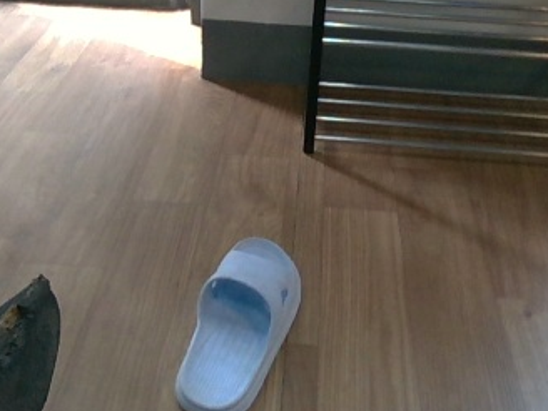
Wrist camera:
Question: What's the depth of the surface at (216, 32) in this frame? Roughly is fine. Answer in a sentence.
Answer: The estimated depth of the surface at (216, 32) from the camera is 1.23 m.

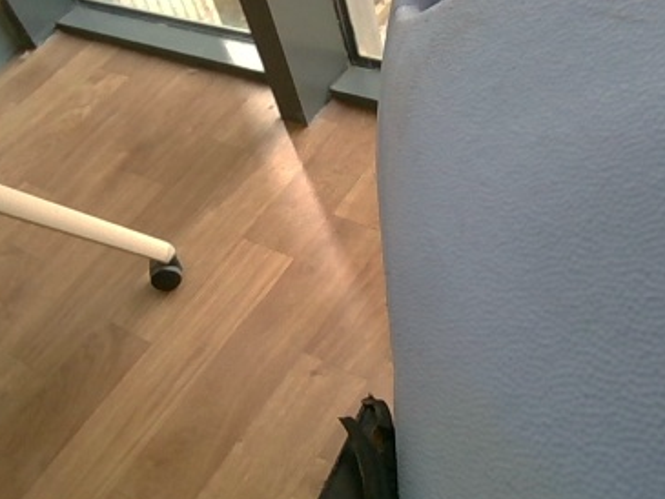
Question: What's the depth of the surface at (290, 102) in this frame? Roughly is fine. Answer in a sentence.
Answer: The estimated depth of the surface at (290, 102) from the camera is 1.28 m.

